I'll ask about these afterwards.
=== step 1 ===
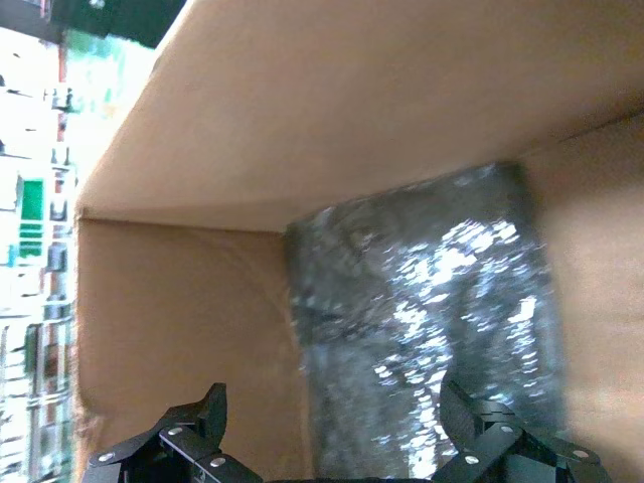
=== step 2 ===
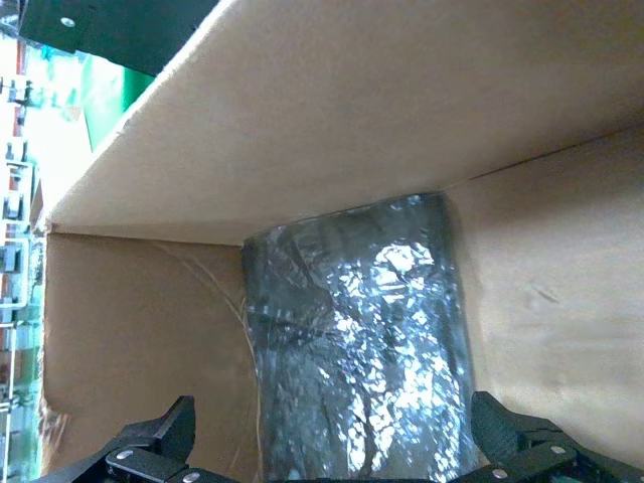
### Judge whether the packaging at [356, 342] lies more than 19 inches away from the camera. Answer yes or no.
no

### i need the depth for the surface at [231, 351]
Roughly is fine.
12 inches

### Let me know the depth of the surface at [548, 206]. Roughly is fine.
7 inches

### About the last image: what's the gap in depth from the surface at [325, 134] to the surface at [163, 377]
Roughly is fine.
4 inches

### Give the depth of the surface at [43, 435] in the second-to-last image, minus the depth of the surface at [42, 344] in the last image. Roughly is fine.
199 inches

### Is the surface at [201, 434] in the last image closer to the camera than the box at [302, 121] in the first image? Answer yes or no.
no

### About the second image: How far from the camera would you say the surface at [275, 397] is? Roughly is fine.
11 inches

